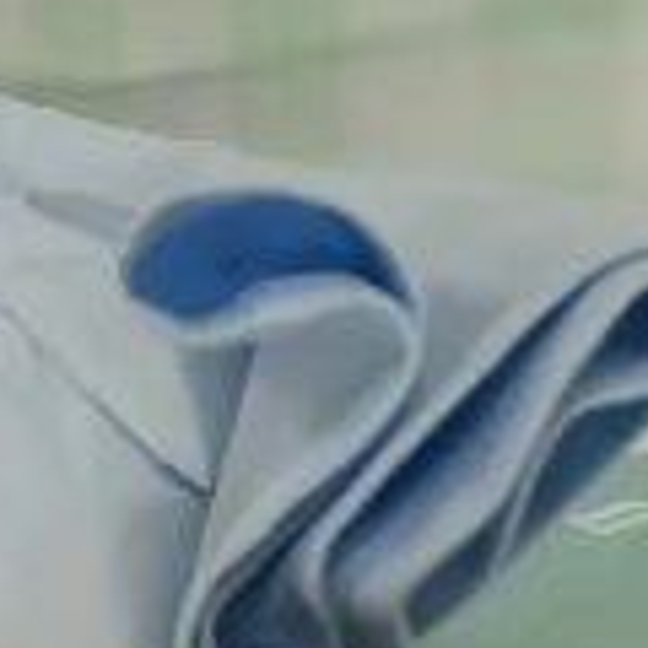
Operator: what is distance of point (x=159, y=56) to the camera
Robot: ~16.0 in
Operator: In three-dimensional space, how far apart are point (x=159, y=56) and point (x=294, y=51)?
Robot: ~1.9 in
Operator: Say the depth of point (x=240, y=29).
Robot: ~15.6 in
